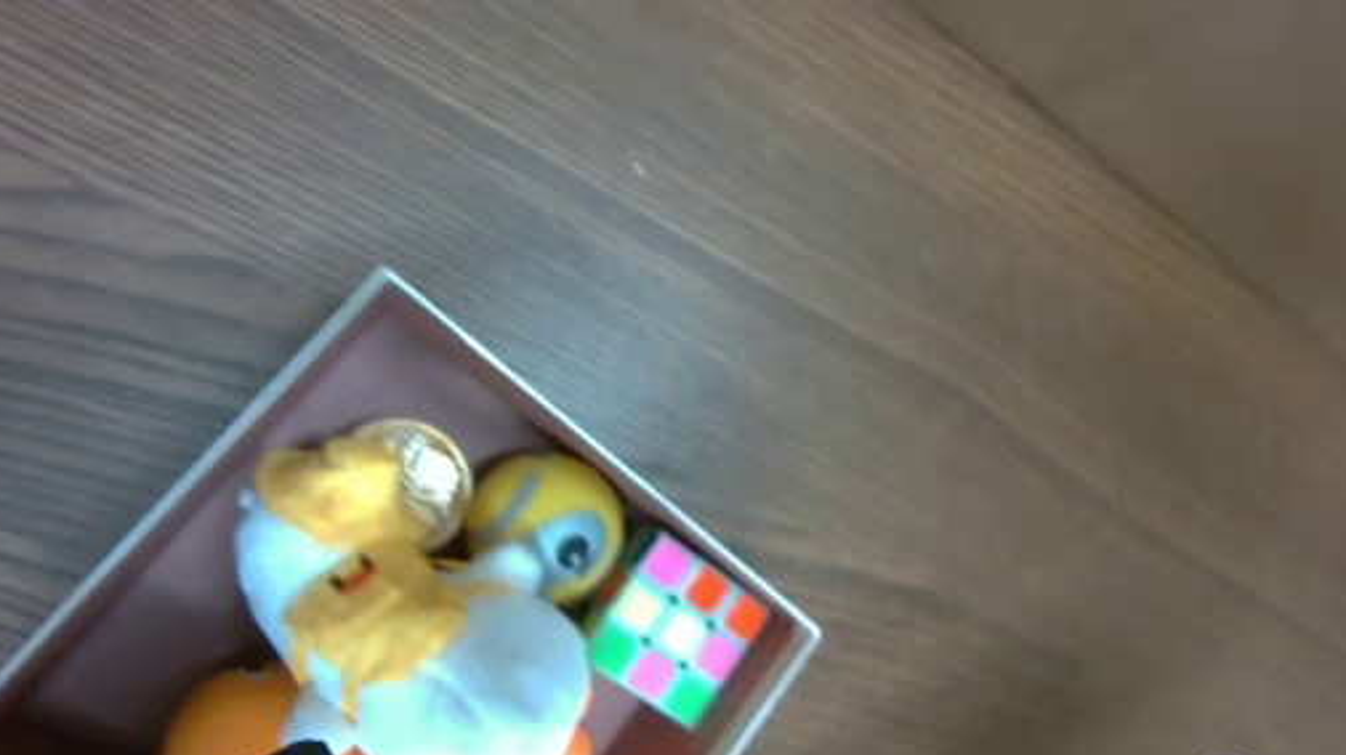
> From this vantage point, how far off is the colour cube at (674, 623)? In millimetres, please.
328 millimetres
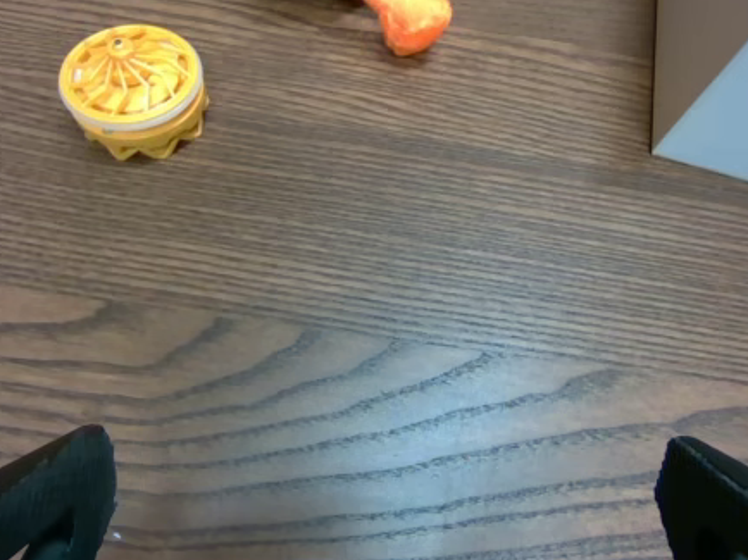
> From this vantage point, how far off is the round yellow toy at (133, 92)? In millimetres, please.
202 millimetres
